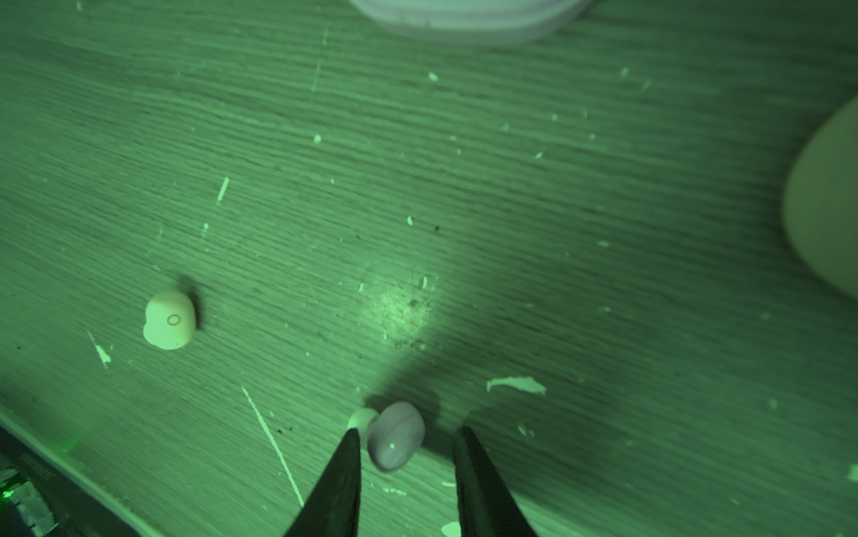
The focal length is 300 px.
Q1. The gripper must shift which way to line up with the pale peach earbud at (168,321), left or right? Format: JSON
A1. {"value": "left"}

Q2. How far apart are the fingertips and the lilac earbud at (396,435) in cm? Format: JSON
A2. {"value_cm": 0.6}

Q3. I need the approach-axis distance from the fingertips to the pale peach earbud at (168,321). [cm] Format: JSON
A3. {"value_cm": 3.3}

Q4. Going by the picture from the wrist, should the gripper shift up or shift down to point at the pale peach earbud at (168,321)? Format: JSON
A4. {"value": "up"}

